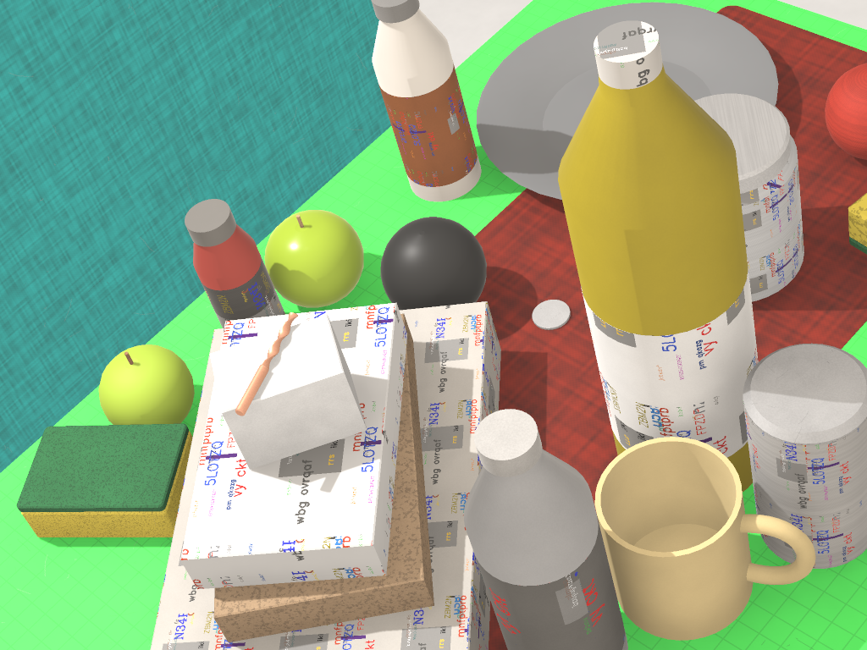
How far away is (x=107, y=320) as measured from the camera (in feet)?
4.953

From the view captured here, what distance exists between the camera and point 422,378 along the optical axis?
38.72 inches

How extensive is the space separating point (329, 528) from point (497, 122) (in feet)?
1.400

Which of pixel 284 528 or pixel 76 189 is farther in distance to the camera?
pixel 76 189

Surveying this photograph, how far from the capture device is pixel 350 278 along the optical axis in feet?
3.557

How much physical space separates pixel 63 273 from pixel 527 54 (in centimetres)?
48.9

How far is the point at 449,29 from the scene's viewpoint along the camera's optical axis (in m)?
2.705

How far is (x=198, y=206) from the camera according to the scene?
1.031 m

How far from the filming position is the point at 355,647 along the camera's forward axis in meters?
0.866

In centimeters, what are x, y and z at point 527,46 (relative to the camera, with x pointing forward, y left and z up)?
(122.3, -7.1, 21.1)

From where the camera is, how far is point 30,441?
150.0cm

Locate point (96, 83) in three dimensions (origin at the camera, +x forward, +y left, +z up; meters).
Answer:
(1.389, 0.289, 0.208)

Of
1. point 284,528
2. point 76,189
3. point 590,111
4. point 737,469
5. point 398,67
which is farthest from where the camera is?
point 76,189

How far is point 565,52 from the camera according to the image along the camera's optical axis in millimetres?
1220

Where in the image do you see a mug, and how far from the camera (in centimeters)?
(682, 515), 92.1 centimeters

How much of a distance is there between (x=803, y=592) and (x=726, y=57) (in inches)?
17.65

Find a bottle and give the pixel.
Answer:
(660,253)

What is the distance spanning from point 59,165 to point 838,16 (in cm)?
150.9

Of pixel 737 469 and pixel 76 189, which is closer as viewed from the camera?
pixel 737 469
